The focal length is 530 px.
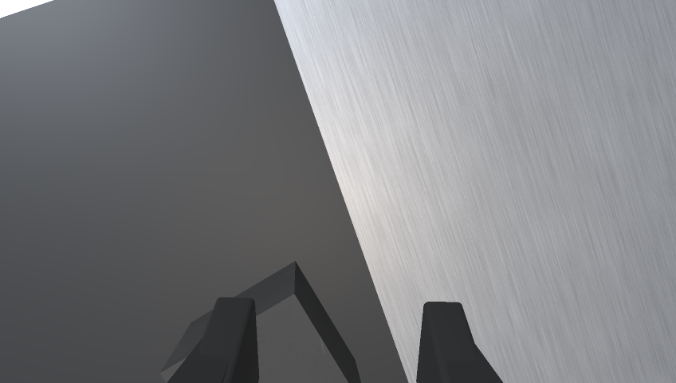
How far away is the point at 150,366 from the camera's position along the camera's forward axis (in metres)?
0.19

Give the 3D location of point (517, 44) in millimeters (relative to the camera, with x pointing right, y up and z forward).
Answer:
(65, 53, 193)

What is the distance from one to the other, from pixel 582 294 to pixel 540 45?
0.10 meters

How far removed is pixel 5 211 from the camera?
18.5 cm

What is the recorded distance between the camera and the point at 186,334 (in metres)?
0.18

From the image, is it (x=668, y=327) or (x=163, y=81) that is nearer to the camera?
(x=163, y=81)

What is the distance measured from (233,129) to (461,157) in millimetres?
83

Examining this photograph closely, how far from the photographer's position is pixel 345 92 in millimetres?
190

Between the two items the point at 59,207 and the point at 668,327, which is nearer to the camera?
the point at 59,207

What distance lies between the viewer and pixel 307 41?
188 millimetres

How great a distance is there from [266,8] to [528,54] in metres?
0.10

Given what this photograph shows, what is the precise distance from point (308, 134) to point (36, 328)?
0.12m

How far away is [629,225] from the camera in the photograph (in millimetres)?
202

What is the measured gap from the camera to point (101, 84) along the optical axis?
0.18 m

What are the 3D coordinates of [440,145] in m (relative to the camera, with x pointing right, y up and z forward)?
(0.037, 0.017, 0.195)

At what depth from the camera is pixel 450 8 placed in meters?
0.19

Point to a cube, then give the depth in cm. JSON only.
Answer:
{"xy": [284, 334], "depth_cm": 15.1}
